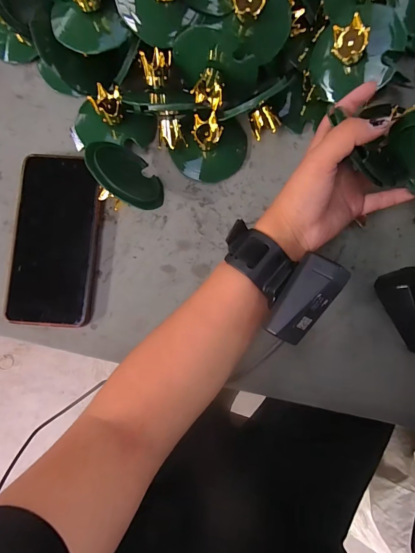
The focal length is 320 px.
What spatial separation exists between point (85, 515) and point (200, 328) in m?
0.134

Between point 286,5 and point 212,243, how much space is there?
0.696 feet

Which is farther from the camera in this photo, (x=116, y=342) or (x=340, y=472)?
(x=340, y=472)

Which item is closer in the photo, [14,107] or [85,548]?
[85,548]

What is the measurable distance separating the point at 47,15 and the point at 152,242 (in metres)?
0.218

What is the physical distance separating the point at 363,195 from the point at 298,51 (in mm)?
175

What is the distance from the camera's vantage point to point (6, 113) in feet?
1.121

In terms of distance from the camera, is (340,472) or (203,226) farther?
(340,472)

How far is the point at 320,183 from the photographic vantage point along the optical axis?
0.235m

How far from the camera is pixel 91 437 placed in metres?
0.217

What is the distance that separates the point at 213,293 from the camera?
0.832 ft

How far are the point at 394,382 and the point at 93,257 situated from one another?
12.32 inches

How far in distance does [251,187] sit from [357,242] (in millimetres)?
119

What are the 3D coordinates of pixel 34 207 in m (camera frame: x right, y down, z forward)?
(-0.170, -0.067, 0.320)

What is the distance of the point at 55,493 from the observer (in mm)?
179

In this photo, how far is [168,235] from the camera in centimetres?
31.8

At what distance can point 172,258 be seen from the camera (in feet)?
1.033

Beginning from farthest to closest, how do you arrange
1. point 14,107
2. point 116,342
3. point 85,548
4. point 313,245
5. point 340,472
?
point 340,472, point 14,107, point 116,342, point 313,245, point 85,548

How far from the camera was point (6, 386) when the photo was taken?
98.7cm

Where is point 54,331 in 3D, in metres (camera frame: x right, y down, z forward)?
(-0.145, 0.053, 0.303)

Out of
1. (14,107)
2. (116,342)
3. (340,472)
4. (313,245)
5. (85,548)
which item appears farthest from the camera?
(340,472)

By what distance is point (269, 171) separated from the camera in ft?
1.070

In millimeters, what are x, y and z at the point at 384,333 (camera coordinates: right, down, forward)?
(169, 54, 294)
